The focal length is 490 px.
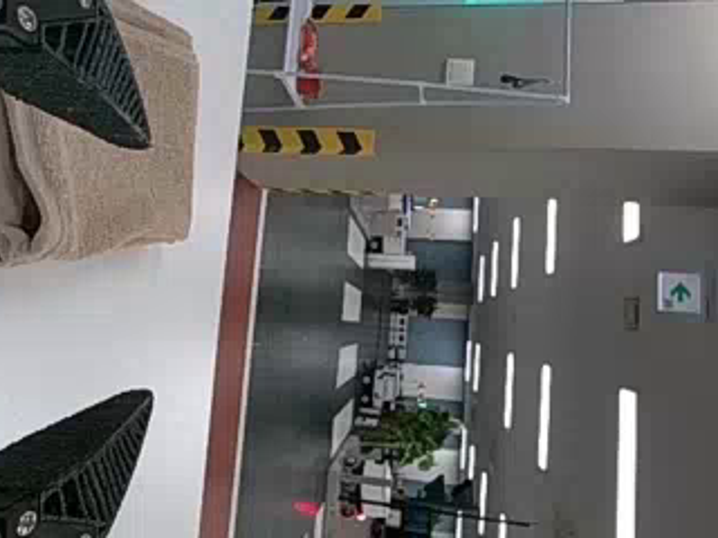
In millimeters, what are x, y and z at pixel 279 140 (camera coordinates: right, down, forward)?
(-376, -607, 2276)

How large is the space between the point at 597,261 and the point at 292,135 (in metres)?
3.57

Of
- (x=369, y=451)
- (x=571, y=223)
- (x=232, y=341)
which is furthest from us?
(x=369, y=451)

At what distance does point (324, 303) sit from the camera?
5.52 metres

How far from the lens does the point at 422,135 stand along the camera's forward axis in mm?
2168

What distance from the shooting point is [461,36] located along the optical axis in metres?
2.20

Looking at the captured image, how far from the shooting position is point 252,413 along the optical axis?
11.095 feet

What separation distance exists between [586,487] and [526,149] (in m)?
3.79

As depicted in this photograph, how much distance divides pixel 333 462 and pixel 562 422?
9.790 feet

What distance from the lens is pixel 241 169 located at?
2.64 metres

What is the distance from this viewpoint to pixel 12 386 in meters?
0.29

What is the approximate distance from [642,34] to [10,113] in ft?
8.15

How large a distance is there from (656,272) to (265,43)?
3.02 metres

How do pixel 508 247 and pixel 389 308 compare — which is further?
pixel 389 308

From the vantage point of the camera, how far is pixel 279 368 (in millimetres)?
3936

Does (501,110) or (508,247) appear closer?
(501,110)

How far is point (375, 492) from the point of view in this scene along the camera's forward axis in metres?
6.31

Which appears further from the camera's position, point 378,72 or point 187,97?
point 378,72

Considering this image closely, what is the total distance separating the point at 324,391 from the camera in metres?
5.77

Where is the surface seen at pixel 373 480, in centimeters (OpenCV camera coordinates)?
(18.0, 267.6, 614.6)

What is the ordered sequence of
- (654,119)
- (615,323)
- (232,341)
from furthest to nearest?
(615,323) → (232,341) → (654,119)

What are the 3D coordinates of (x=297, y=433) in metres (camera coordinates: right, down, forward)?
(-0.594, 1.580, 4.649)

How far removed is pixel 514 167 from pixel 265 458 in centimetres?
277.5
